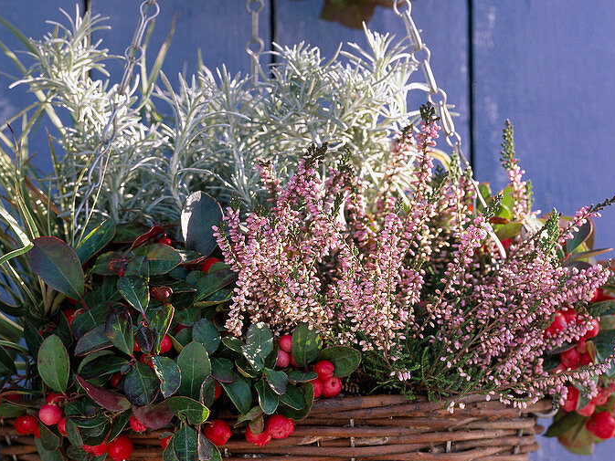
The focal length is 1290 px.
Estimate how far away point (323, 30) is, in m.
0.992
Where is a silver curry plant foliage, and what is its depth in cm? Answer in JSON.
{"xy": [210, 120], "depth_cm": 78.1}
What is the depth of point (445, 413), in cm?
66.9
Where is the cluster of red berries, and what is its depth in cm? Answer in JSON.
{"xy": [599, 413], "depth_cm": 78.1}
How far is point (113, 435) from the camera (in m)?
0.647
